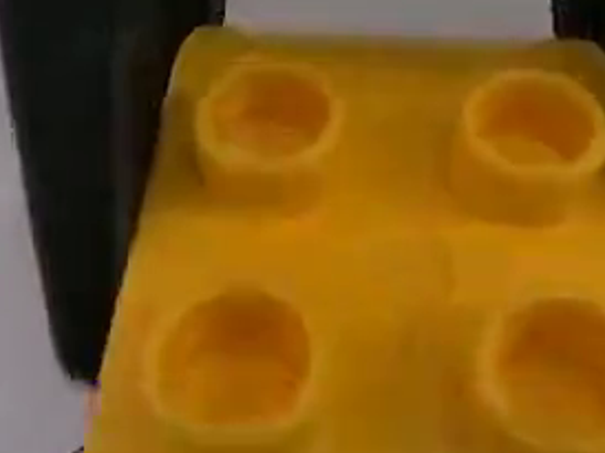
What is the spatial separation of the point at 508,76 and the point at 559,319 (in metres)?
0.019

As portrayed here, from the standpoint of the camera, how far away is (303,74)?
64 millimetres

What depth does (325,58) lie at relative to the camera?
0.069m

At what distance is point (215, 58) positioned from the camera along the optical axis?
7.0cm

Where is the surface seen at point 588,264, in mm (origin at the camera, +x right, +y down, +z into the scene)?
(20, 3, 59)

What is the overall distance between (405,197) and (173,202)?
0.056ft

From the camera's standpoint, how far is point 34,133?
64mm

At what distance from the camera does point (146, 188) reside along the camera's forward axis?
0.222 ft

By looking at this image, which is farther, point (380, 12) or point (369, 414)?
point (380, 12)

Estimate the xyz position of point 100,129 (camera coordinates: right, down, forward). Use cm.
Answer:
(-1.4, -0.7, 6.4)

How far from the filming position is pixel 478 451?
2.09 inches

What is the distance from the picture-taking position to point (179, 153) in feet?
0.222

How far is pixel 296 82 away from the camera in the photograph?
0.065 meters

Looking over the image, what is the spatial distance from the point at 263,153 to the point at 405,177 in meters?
0.010

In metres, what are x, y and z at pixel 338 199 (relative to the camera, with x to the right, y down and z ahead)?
(0.003, -0.002, 0.062)

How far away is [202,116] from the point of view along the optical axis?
0.212 feet

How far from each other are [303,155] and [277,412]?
0.018m

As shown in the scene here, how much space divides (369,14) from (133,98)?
0.099 metres

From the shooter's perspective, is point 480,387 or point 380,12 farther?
point 380,12
